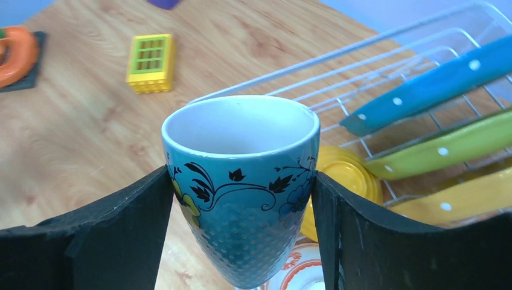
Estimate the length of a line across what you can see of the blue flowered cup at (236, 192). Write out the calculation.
Real size ≈ 6.5 cm
Edges: (175, 192), (310, 192)
Size in the image = 310 − 175 = 135 px
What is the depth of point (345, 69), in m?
0.423
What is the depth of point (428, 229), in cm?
6.5
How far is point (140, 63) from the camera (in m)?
0.424
